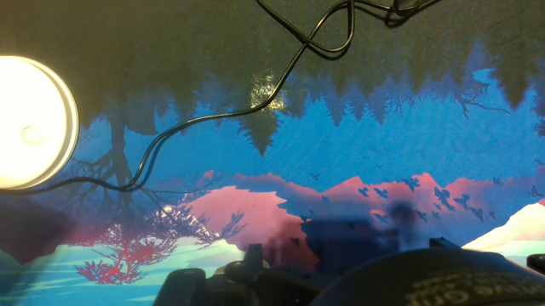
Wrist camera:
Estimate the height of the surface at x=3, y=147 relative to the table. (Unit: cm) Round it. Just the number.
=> 3
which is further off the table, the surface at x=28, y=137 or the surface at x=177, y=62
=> surface at x=28, y=137
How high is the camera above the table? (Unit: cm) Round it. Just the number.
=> 43
